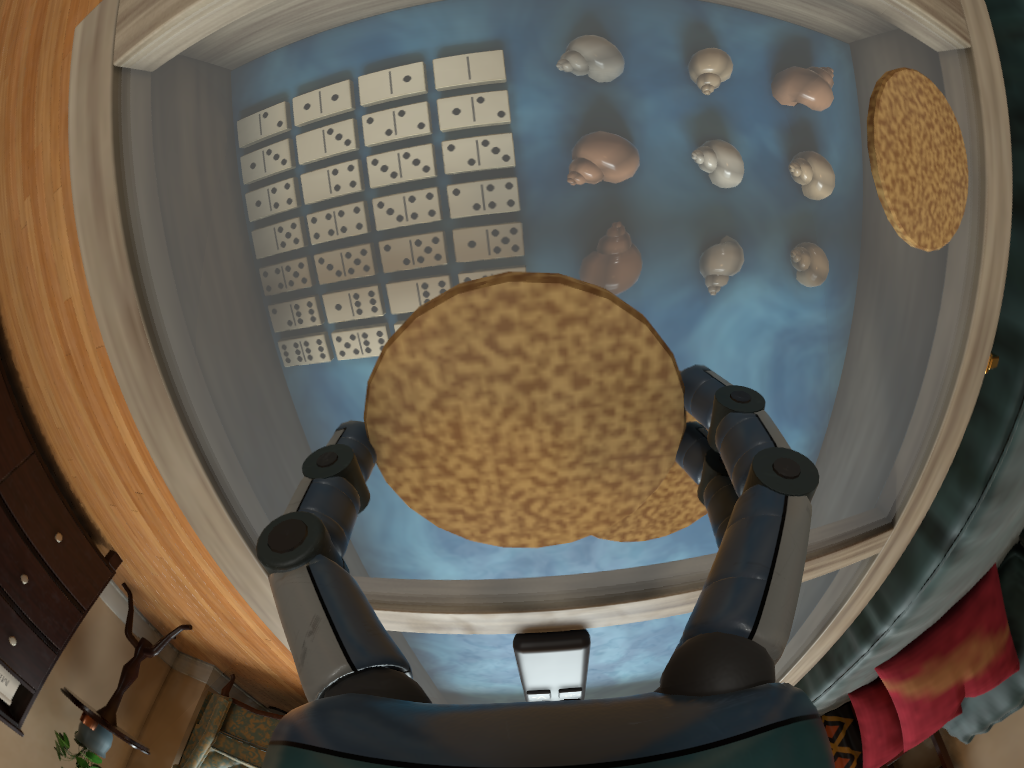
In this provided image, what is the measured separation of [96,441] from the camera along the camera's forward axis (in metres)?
0.76

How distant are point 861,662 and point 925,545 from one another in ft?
1.11

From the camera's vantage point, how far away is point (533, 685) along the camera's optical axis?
24.9 centimetres

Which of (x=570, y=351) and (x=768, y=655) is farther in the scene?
(x=570, y=351)

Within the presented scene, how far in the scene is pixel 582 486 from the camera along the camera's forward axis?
0.390 feet

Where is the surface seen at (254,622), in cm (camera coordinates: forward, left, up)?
(108.8, 94.5, -87.6)

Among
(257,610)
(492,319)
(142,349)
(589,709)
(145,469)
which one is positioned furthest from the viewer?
(145,469)

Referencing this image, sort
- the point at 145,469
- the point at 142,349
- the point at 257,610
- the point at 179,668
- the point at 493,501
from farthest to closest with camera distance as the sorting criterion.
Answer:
the point at 179,668, the point at 145,469, the point at 257,610, the point at 142,349, the point at 493,501

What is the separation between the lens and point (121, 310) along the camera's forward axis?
5.40 inches

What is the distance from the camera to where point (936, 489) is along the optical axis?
0.614 feet

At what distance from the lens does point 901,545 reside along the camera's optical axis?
21.4 centimetres

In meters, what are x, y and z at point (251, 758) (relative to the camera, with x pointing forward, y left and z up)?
(1.010, 1.223, -1.758)

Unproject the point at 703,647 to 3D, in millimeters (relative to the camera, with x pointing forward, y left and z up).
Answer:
(39, -24, -33)

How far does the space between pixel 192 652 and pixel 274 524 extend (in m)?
2.68

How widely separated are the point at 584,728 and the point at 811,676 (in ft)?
3.68

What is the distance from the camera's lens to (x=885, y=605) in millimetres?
429

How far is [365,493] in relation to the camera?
10.4 centimetres

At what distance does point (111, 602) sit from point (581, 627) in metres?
2.52

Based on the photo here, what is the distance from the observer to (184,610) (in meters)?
1.15

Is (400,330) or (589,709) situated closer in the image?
(589,709)

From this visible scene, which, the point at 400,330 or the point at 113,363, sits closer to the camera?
the point at 400,330

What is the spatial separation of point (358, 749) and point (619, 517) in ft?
0.36

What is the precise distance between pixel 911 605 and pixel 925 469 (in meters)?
0.54
